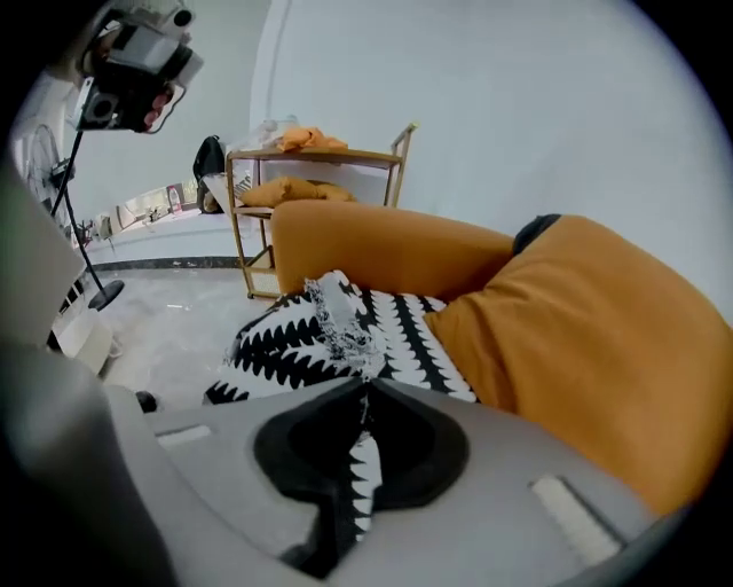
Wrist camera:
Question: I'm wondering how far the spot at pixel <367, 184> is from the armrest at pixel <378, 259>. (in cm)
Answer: The straight-line distance between the armrest at pixel <378, 259> and the spot at pixel <367, 184> is 70.4 centimeters.

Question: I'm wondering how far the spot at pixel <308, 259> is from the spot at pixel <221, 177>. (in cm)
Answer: The straight-line distance between the spot at pixel <221, 177> and the spot at pixel <308, 259> is 95.5 centimeters.

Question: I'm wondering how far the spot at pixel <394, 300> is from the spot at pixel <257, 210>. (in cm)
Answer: The straight-line distance between the spot at pixel <257, 210> and the spot at pixel <394, 300> is 63.4 centimeters.

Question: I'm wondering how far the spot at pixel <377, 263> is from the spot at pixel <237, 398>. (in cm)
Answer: The straight-line distance between the spot at pixel <237, 398> and the spot at pixel <377, 263> is 31.6 centimeters.

